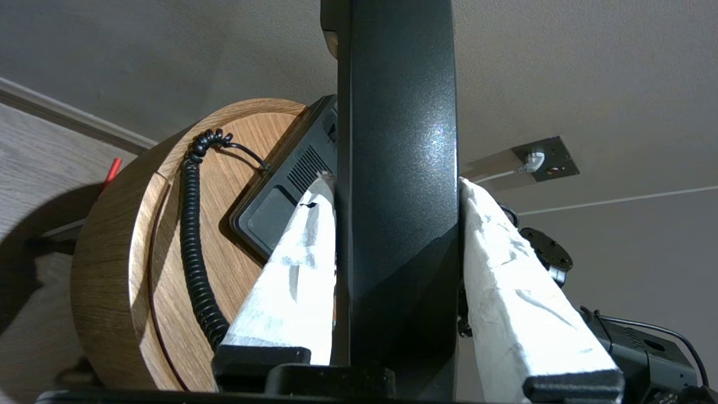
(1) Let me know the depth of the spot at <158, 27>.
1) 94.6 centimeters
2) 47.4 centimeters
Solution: 2) 47.4 centimeters
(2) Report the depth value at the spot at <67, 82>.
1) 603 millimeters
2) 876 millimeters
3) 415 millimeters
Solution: 1) 603 millimeters
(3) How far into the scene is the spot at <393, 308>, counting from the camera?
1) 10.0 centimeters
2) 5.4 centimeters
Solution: 1) 10.0 centimeters
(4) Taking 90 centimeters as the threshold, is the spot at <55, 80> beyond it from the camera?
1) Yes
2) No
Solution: 2) No
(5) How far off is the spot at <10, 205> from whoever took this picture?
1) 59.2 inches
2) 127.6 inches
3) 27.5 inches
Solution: 3) 27.5 inches
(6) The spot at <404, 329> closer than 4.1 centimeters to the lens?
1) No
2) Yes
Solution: 1) No
